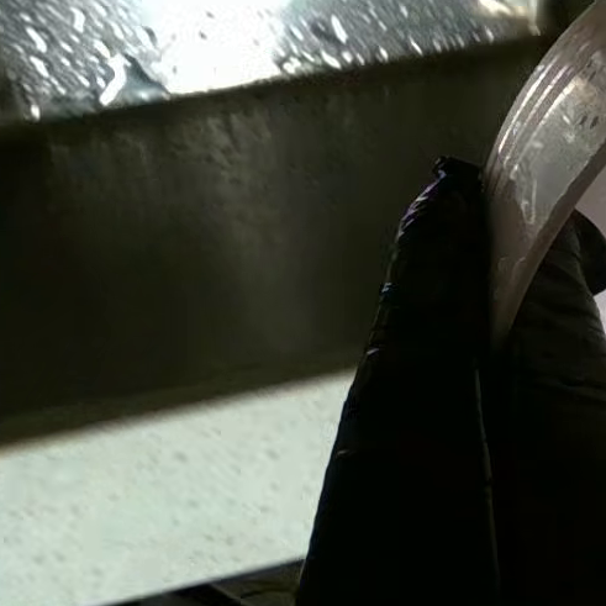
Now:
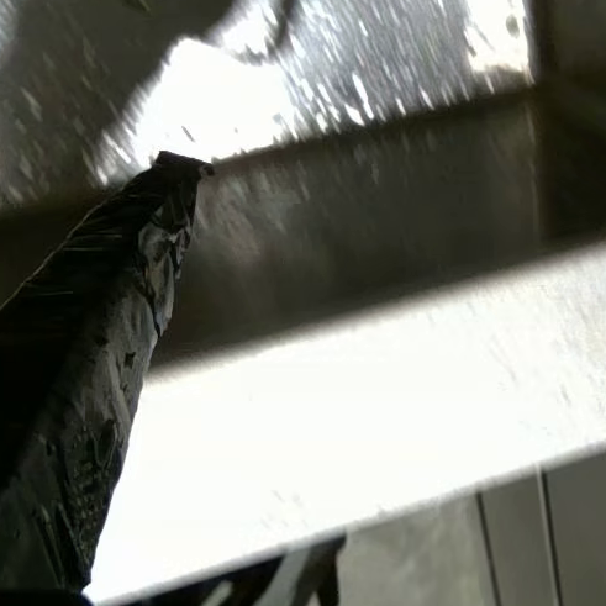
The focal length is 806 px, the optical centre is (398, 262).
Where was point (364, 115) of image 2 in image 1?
[341, 59]
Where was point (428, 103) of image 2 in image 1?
[416, 48]
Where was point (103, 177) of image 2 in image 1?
[35, 109]
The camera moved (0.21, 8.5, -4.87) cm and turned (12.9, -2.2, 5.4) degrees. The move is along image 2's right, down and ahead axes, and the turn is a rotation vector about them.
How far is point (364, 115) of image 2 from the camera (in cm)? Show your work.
Same point in image 1: (341, 59)
Lens distortion: small
Without the rotation = (341, 59) rotated by (-12.9, 2.2, -5.4) degrees = (363, 249)
Disparity in y = 249 - 115 = 134 px
Pixels from centre = 249 - 262 = -13 px
Depth = (focal length * move down - pixels from centre * move ahead) / disparity = (806 * 8.5 - (-13) * (-4.87)) / 134 = (6851 - 63.31) / 134 = 6787.69 / 134 = 50.7 cm
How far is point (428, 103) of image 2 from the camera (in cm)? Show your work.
Same point in image 1: (416, 48)
Lens distortion: small
Without the rotation = (416, 48) rotated by (-12.9, 2.2, -5.4) degrees = (435, 232)
Disparity in y = 232 - 103 = 129 px
Pixels from centre = 232 - 262 = -30 px
Depth = (focal length * move down - pixels from centre * move ahead) / disparity = (806 * 8.5 - (-30) * (-4.87)) / 129 = (6851 - 146.1) / 129 = 6704.9 / 129 = 52.0 cm
